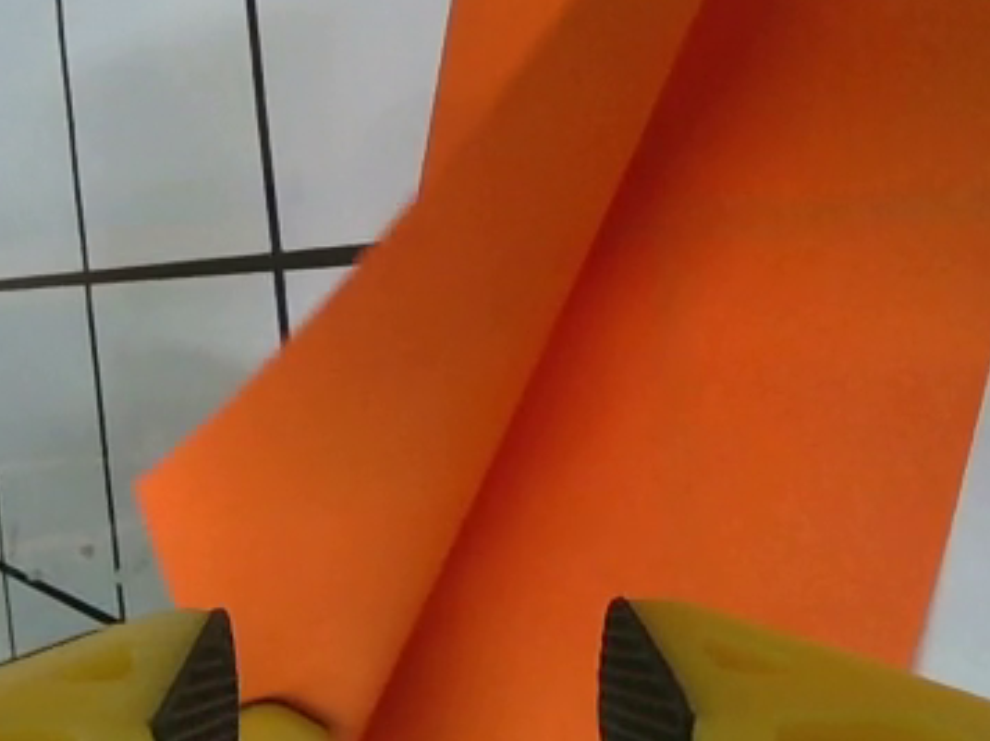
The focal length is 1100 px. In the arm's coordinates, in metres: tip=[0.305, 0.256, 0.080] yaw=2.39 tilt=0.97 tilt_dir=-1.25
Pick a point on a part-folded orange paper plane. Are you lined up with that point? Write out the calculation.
Part-folded orange paper plane: pixel (664, 345)
Where the gripper would land, going straight down: (852, 510)
Gap right in the picture ≈ -0.028 m
Gap up in the picture ≈ 0.018 m
Picture right, in the arm's axes = (cos(yaw), sin(yaw)) = (cos(2.39), sin(2.39)) = (-0.731, 0.683)
Picture up, in the arm's axes = (-sin(yaw), cos(yaw)) = (-0.683, -0.731)
Move = gap right × picture right + gap up × picture up = -0.028 × (-0.731, 0.683) + 0.018 × (-0.683, -0.731) = (0.008, -0.032) m
Target = tip + move = (0.305, 0.256) + (0.008, -0.032) = (0.313, 0.224) m
Length of the move = √(0.008² + (-0.032)²) = 0.033 m
Lined up (within 0.02 m)? 0.033 ≥ 0.02, so no
